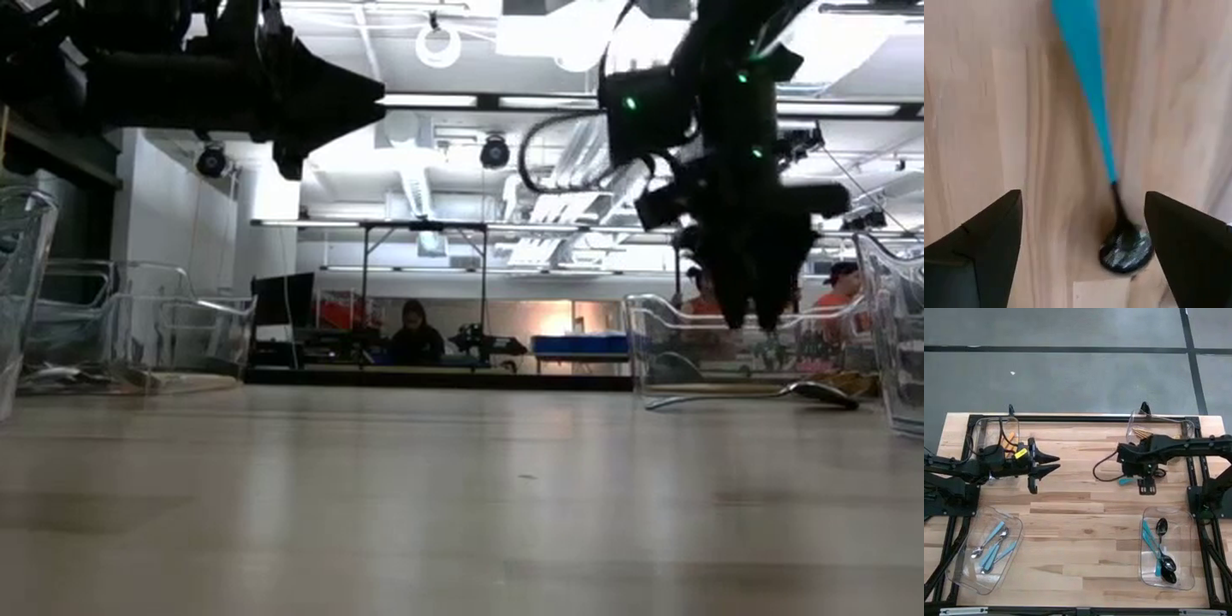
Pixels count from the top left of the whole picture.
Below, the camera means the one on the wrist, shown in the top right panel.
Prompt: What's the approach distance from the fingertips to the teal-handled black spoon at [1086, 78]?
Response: approx. 2.4 inches

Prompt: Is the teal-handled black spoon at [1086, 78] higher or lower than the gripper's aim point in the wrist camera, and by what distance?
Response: up 1.6 inches

